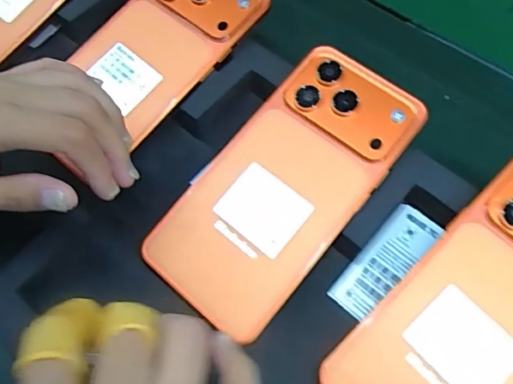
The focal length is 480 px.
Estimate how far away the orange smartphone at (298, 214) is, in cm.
25.8
